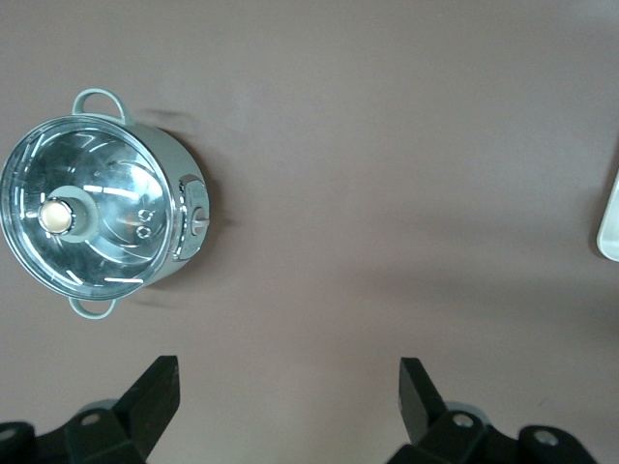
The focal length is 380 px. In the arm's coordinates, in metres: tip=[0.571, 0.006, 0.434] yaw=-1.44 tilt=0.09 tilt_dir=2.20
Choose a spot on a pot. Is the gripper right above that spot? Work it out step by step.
Pot: at (84, 215)
Going straight down, the gripper lands at: (329, 238)
Offset right in the image ≈ -0.285 m
Offset up in the image ≈ 0.054 m
Image right, in the arm's axes = (cos(yaw), sin(yaw)) = (cos(-1.44), sin(-1.44)) = (0.130, -0.991)
Image up, in the arm's axes = (-sin(yaw), cos(yaw)) = (0.991, 0.130)
Move = offset right × image right + offset up × image up = -0.285 × (0.130, -0.991) + 0.054 × (0.991, 0.130) = (0.016, 0.289) m
Target = tip + move = (0.571, 0.006) + (0.016, 0.289) = (0.587, 0.295) m
Length of the move = √(0.016² + 0.289²) = 0.289 m
Lined up (within 0.02 m)? 0.289 ≥ 0.02, so no
